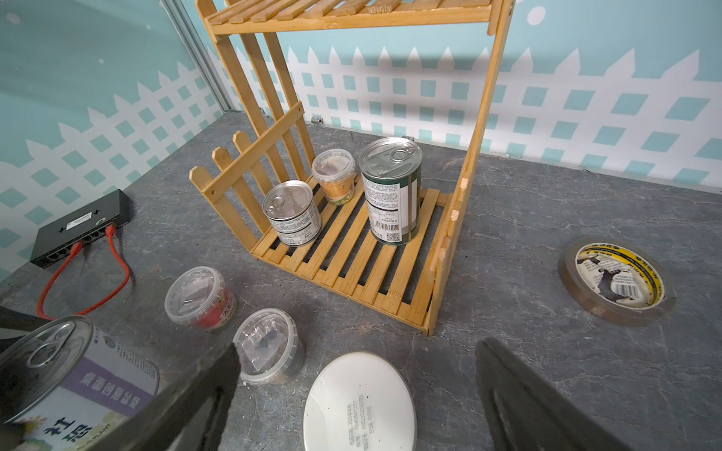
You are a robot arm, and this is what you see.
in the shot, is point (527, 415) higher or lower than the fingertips Lower.
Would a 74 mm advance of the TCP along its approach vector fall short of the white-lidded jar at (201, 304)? Yes.
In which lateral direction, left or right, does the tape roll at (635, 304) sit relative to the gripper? right
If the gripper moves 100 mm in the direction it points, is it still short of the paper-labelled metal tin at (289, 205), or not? Yes.
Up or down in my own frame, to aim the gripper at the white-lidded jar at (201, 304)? down
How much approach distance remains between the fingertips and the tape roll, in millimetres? 156
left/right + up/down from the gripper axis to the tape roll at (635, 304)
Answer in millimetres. right by 317, down by 122
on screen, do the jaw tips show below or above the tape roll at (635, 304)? Below.
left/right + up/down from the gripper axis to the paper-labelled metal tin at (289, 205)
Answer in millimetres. left by 101, down by 64
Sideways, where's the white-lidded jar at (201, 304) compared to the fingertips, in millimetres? left by 195
